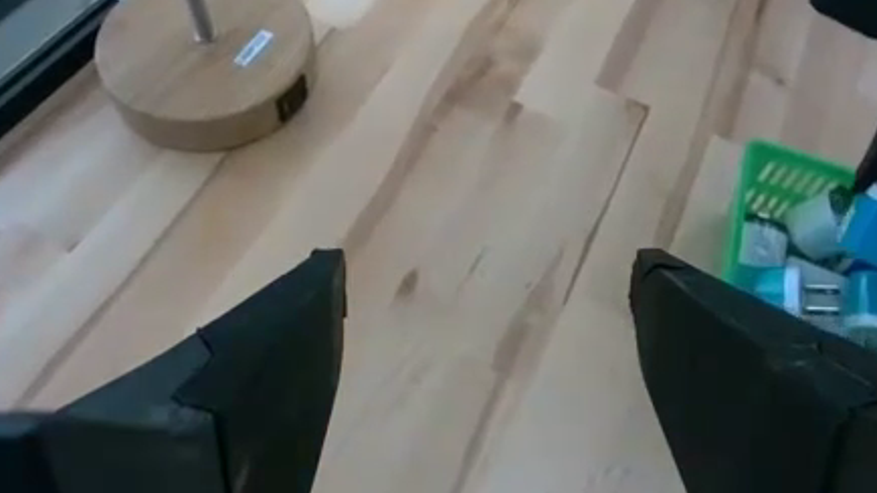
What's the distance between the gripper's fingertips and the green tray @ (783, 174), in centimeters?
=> 33.4
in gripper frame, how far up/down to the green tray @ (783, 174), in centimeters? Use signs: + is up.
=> -8.2
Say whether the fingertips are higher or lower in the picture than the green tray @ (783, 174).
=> lower
